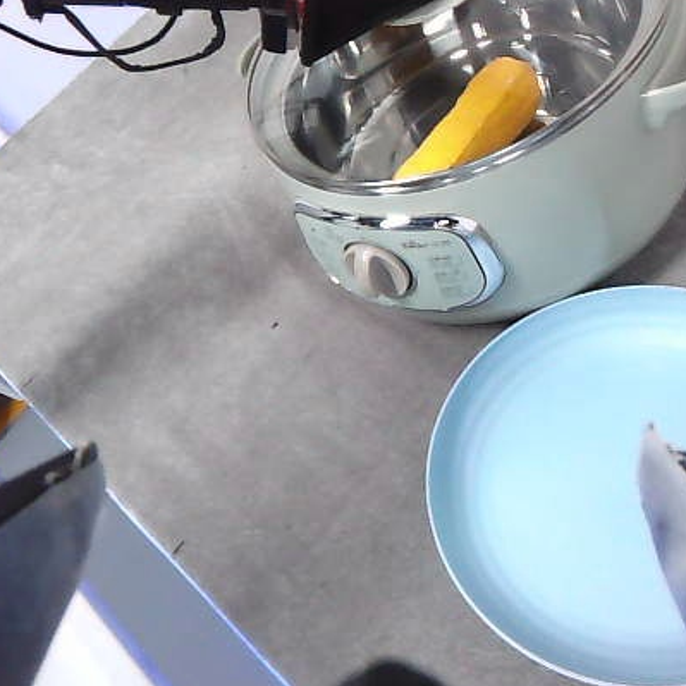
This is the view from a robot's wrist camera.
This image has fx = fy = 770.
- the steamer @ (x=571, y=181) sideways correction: right by 9.4 centimetres
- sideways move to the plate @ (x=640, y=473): right by 4.5 centimetres
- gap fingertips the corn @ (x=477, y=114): 35.9 centimetres
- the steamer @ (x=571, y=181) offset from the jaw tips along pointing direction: 25.5 centimetres
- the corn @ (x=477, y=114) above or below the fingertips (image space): above
